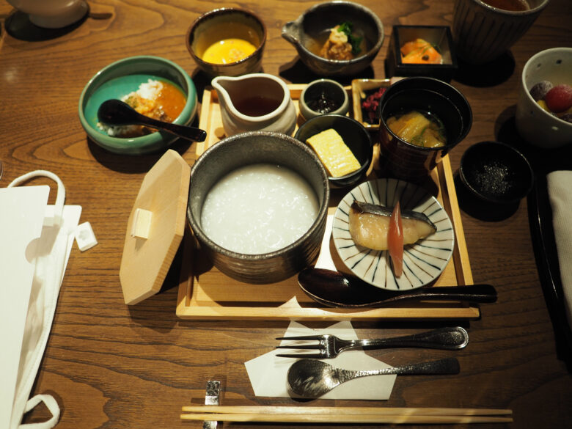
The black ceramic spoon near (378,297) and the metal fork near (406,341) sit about 39 millimetres from each other.
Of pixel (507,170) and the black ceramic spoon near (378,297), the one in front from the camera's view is the black ceramic spoon near (378,297).
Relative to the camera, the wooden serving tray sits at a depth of 333 millimetres.
